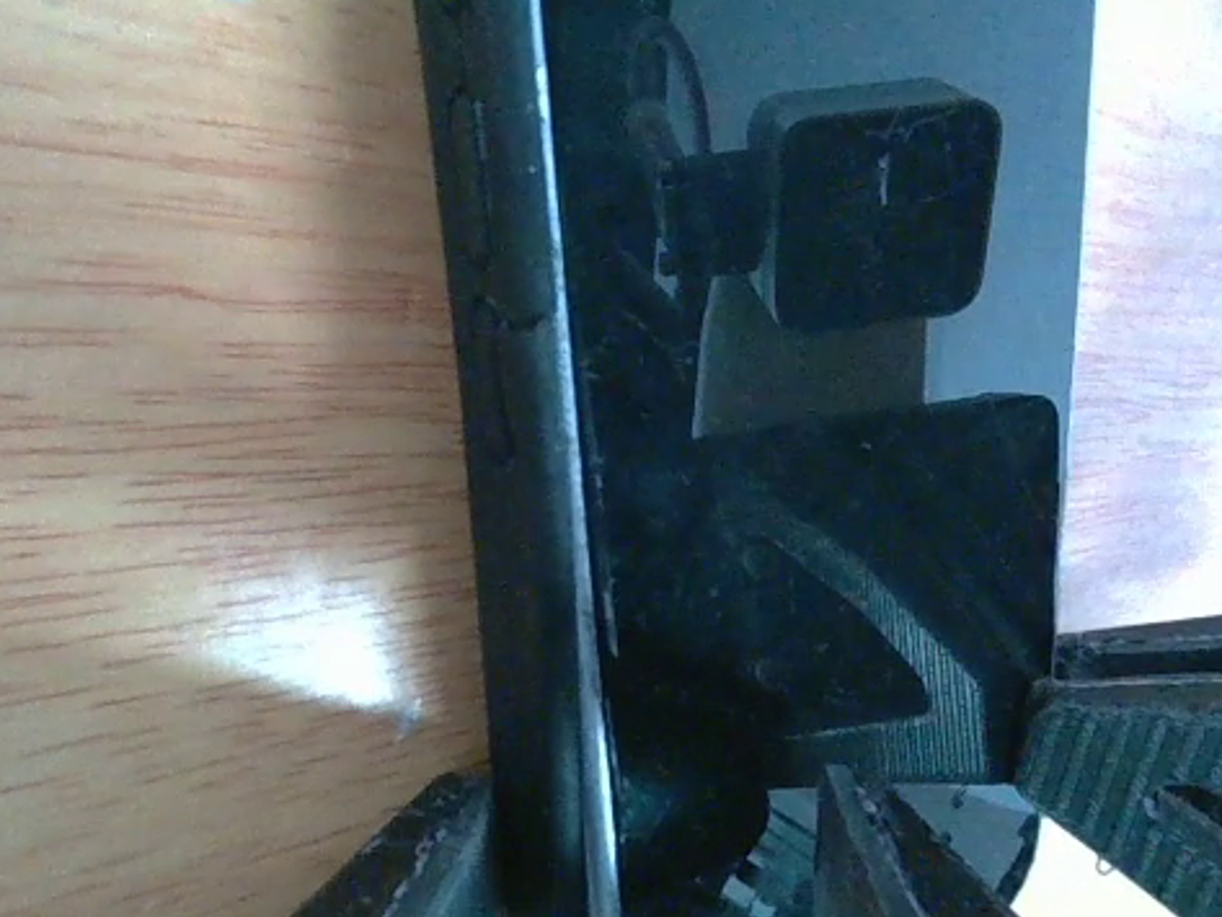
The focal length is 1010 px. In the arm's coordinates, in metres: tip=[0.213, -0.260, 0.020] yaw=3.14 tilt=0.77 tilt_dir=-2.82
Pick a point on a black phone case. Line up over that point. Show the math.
Black phone case: pixel (481, 375)
Spot straight below the gripper: (660, 828)
Offset right in the image ≈ -0.013 m
Offset up in the image ≈ 0.043 m
Image right, in the arm's axes = (cos(yaw), sin(yaw)) = (cos(3.14), sin(3.14)) = (-1.000, 0.002)
Image up, in the arm's axes = (-sin(yaw), cos(yaw)) = (-0.002, -1.000)
Move = offset right × image right + offset up × image up = -0.013 × (-1.000, 0.002) + 0.043 × (-0.002, -1.000) = (0.013, -0.043) m
Target = tip + move = (0.213, -0.260) + (0.013, -0.043) = (0.226, -0.303) m
Length of the move = √(0.013² + (-0.043)²) = 0.045 m
Lined up to begin with (within 0.02 m)? 0.045 ≥ 0.02, so no
